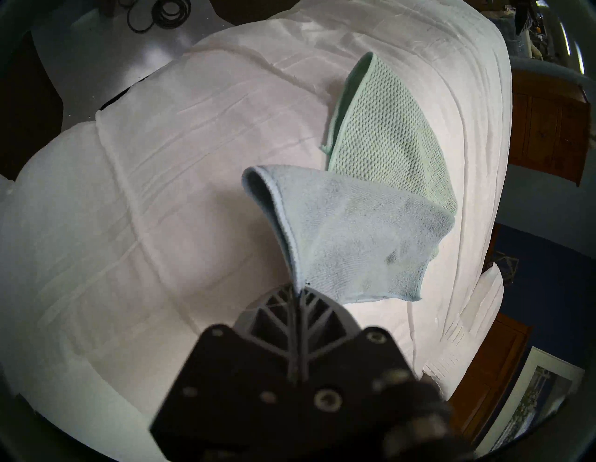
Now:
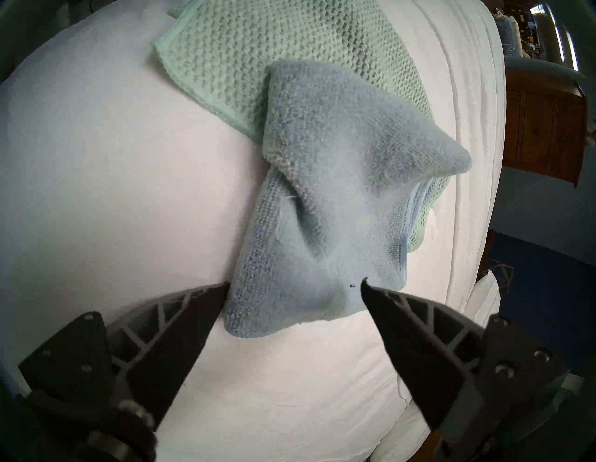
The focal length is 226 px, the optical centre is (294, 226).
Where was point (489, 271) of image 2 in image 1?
[494, 264]
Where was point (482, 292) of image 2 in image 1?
[487, 283]
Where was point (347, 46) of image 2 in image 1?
[405, 155]
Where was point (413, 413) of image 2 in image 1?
hidden
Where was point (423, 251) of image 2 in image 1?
[436, 258]
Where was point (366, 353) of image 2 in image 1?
[396, 328]
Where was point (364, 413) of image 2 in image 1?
hidden
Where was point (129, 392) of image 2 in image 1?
on the gripper
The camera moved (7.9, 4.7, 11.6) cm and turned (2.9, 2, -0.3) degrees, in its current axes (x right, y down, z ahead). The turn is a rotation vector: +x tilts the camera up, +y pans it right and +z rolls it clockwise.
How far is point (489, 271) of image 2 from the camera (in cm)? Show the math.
In image 1: (494, 264)
Lens distortion: too large to triangulate
Estimated depth ≈ 118.4 cm
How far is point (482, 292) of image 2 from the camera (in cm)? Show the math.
In image 1: (487, 283)
Lens distortion: too large to triangulate
Estimated depth ≈ 112.1 cm
